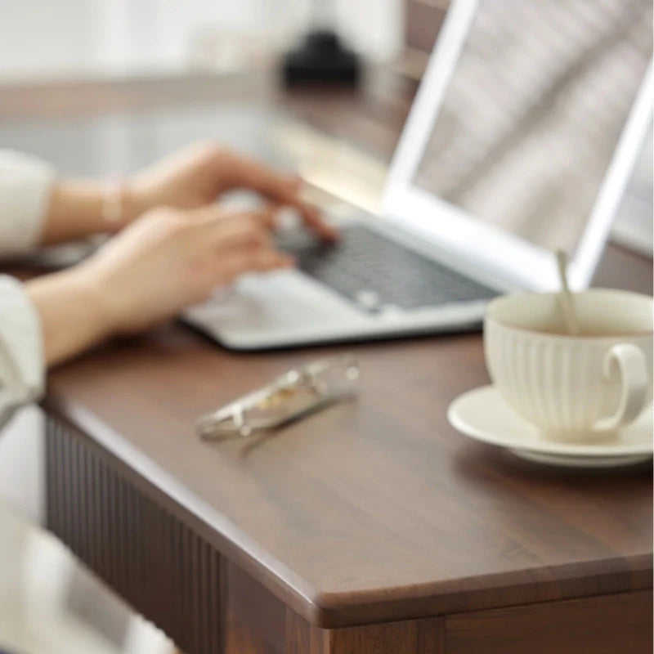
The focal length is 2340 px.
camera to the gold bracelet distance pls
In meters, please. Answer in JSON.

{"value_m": 2.14}

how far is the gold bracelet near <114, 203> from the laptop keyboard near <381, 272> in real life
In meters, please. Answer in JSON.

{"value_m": 0.31}

